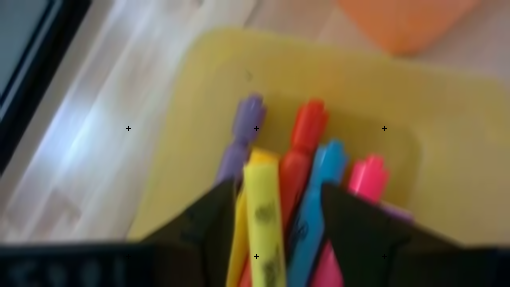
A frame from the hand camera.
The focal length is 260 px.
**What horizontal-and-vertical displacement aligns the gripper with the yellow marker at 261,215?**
Lining up the fingers on the yellow marker at 261,215 means moving them 0.3in left and 0.6in down.

